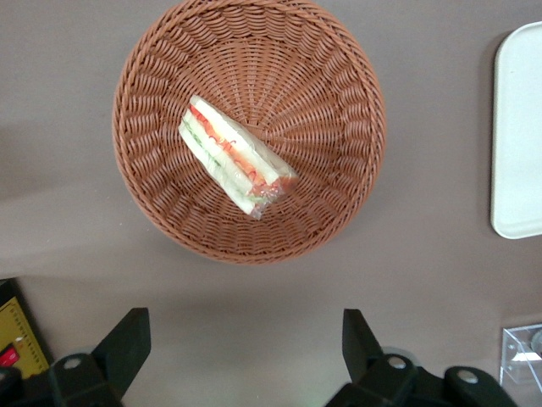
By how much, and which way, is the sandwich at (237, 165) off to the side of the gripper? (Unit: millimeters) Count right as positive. -20
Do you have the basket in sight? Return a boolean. true
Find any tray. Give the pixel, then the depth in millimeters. (518, 127), 407 millimetres
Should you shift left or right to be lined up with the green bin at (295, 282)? not found
